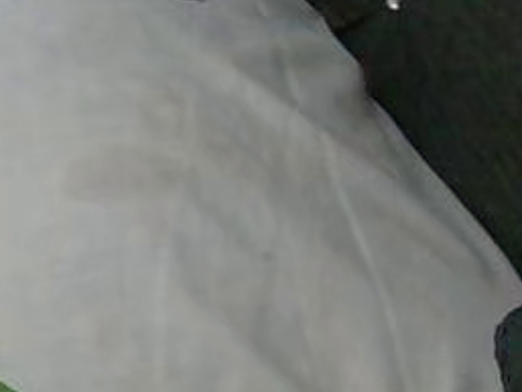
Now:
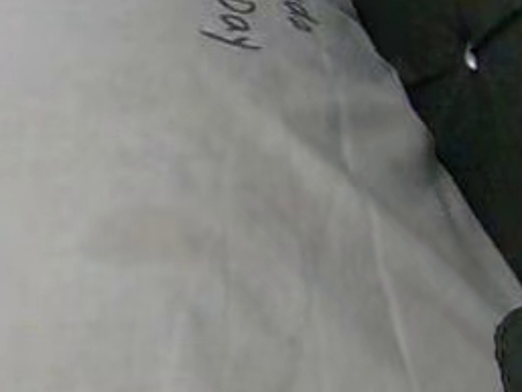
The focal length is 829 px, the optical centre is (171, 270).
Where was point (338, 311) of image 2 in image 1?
[304, 228]
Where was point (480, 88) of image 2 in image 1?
[404, 25]
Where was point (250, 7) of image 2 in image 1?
out of view
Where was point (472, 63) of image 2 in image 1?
[394, 4]
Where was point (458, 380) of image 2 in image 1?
[415, 280]
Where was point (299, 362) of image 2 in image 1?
[276, 275]
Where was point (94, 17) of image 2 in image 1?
out of view
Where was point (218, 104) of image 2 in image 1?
[171, 52]
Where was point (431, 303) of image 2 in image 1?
[385, 216]
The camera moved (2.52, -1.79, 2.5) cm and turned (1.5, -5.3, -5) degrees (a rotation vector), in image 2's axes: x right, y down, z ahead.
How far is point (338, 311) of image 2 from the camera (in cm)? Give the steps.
In image 1: (304, 228)
Lens distortion: small
With the camera's turn undone = (304, 228) rotated by (-1.5, 5.3, 5) degrees = (386, 264)
Shift in x = 386 − 338 = 48 px
Pixels from centre = 386 − 171 = 215 px
Depth = (focal length × move right − pixels from centre × move ahead) ÷ shift = (829 × 2.52 − 215 × 2.5) ÷ 48 = (2089.08 − 537.5) ÷ 48 = 1551.58 ÷ 48 = 32.3 cm
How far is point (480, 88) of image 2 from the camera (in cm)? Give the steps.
In image 1: (404, 25)
Lens distortion: small
With the camera's turn undone = (404, 25) rotated by (-1.5, 5.3, 5) degrees = (507, 66)
Shift in x = 507 − 480 = 27 px
Pixels from centre = 507 − 171 = 336 px
Depth = (focal length × move right − pixels from centre × move ahead) ÷ shift = (829 × 2.52 − 336 × 2.5) ÷ 27 = (2089.08 − 840) ÷ 27 = 1249.08 ÷ 27 = 46.3 cm
